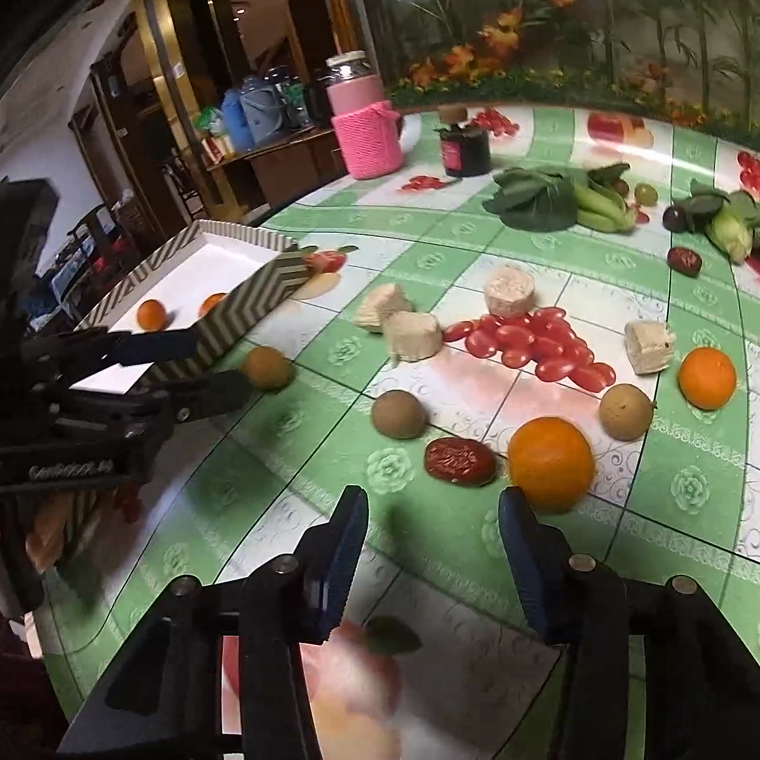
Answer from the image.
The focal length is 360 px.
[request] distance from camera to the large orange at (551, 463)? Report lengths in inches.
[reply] 4.5
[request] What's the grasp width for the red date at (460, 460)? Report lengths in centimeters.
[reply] 1.8
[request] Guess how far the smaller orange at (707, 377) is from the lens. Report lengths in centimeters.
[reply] 13.0
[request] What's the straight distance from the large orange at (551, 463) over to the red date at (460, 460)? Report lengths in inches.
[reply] 1.4
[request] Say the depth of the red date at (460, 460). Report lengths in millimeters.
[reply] 135
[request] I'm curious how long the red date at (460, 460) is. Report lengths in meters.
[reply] 0.029
